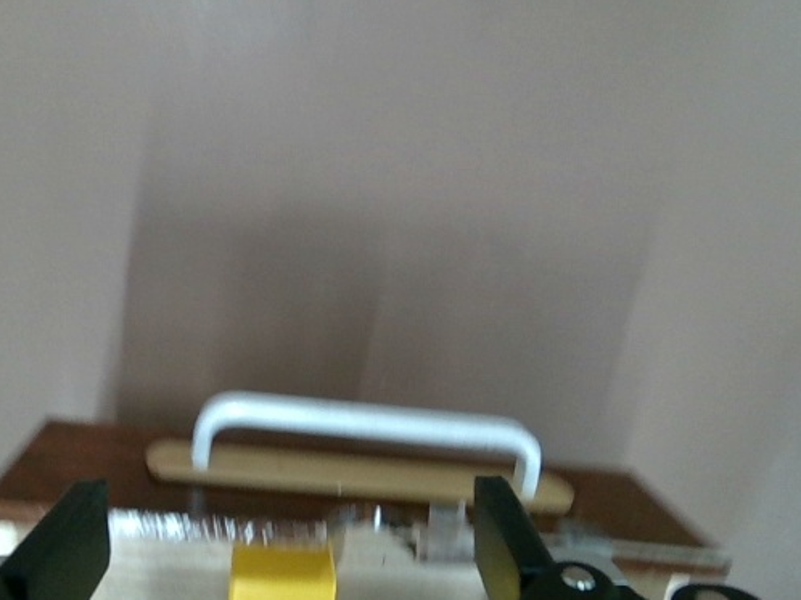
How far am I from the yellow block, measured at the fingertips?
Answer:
13.9 cm
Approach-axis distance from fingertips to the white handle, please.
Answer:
12.7 cm
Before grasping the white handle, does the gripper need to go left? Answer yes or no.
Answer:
no
